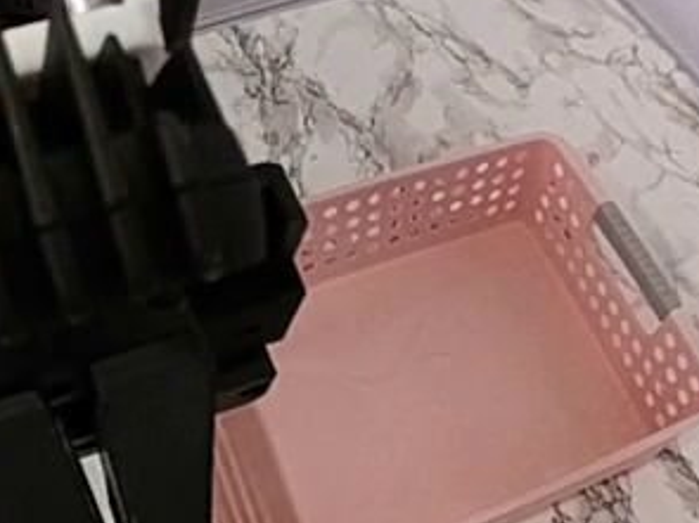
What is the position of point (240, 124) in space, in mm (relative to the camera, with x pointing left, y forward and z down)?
(83, 624, -107)

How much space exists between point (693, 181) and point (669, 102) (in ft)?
0.282

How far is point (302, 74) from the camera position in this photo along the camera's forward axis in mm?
659

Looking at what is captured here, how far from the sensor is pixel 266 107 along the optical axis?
63.5 cm

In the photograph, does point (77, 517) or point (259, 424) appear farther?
point (259, 424)

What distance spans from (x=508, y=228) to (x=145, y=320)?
466 mm

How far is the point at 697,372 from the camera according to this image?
429mm

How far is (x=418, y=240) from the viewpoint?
1.791ft

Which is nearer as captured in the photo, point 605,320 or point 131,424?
point 131,424

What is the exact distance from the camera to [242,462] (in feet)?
1.527

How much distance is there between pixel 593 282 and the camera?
0.513 meters

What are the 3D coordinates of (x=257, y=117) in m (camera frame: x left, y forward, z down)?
(0.070, 0.629, -0.113)

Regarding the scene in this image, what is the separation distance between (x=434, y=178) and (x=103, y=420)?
401 millimetres

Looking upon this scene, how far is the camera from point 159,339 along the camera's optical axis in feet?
0.426

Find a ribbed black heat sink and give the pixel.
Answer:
[41, 176]

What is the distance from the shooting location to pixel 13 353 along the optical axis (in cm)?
12.0

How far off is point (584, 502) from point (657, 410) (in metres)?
0.072

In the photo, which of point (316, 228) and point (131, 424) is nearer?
point (131, 424)
